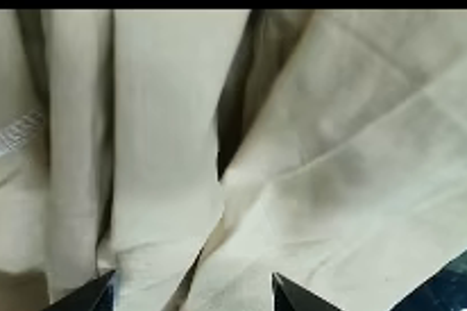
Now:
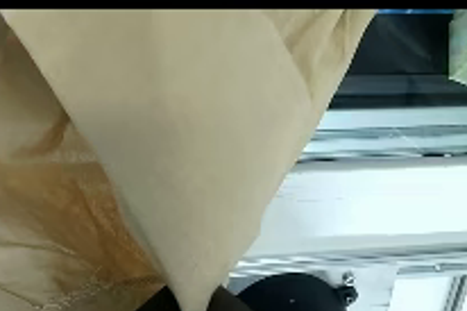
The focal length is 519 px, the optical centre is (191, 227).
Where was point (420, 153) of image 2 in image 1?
out of view
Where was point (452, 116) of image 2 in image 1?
out of view
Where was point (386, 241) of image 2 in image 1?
out of view
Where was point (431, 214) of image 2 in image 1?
out of view
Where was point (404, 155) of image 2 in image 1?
out of view
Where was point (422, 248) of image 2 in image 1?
out of view
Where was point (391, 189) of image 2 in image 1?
out of view
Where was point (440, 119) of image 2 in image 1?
out of view
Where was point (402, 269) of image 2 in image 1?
out of view
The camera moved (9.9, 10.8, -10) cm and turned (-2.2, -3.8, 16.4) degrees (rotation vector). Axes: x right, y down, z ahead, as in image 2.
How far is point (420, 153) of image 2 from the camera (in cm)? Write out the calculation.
Same point in image 1: out of view, so can't triangulate
Estimated depth ≈ 39.2 cm
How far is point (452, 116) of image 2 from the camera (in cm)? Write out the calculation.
Same point in image 1: out of view, so can't triangulate
Estimated depth ≈ 38.1 cm
